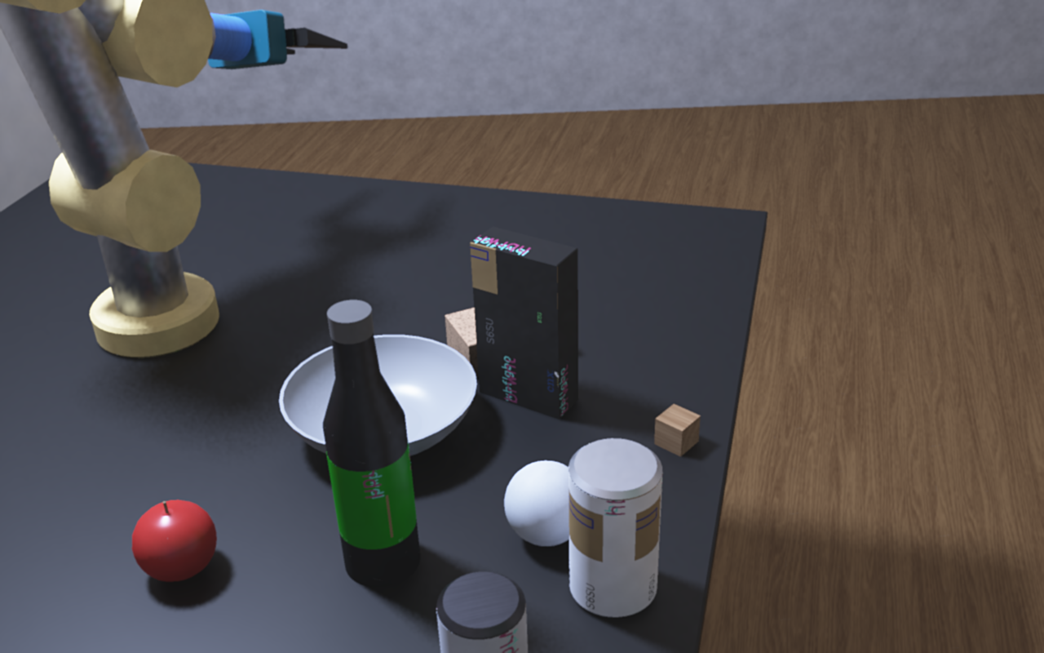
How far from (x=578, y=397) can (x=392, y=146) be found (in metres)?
2.498

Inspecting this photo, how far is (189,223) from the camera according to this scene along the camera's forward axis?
3.619 feet

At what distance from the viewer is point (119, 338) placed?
43.64 inches

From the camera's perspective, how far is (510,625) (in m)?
0.629

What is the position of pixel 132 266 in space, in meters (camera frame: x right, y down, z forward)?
(-0.392, -0.060, 1.092)

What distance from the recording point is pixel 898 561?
71.79 inches

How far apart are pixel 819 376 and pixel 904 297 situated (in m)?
0.415

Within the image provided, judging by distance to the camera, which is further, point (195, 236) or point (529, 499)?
point (195, 236)

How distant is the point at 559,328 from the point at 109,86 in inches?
18.43

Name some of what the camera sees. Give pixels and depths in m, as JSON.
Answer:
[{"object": "box", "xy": [526, 320], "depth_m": 0.973}, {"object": "can", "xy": [614, 526], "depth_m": 0.751}]

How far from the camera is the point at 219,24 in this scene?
43.60 inches

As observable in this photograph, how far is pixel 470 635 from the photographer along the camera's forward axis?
624 mm

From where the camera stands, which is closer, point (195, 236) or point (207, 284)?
point (207, 284)

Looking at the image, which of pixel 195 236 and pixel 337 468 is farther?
pixel 195 236

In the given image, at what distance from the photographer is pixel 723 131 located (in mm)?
3432

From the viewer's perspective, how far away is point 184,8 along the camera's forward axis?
101.2 cm

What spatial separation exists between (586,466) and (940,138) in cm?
293.4

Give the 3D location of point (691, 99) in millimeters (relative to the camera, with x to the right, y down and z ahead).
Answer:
(562, -752, 3608)
